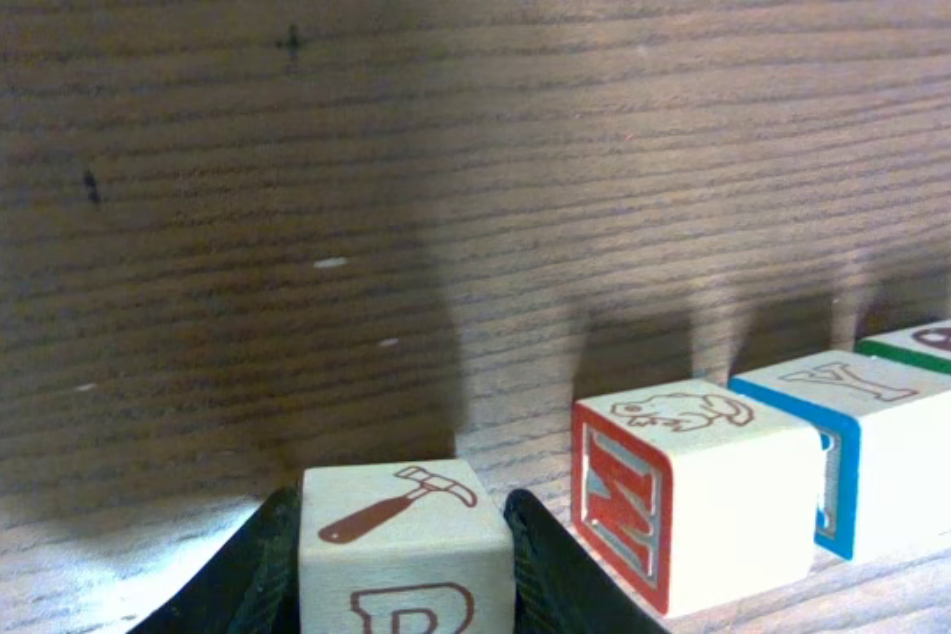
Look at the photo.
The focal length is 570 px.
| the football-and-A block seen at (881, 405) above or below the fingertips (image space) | above |
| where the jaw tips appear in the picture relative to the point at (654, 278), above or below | below |
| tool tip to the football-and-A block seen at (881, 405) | 3.5 inches |
